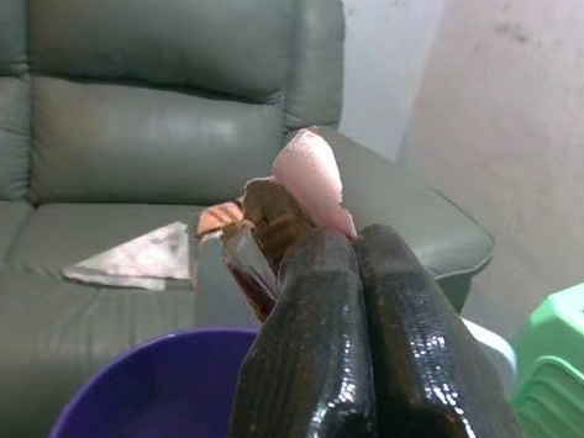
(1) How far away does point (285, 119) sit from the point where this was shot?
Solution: ~115.8 centimetres
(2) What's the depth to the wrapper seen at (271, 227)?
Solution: ~11.7 centimetres
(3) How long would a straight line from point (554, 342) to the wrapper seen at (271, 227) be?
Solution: ~65.9 centimetres
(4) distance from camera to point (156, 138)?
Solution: ~100.8 centimetres
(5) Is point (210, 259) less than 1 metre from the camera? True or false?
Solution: True
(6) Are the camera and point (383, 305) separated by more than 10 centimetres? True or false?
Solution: False
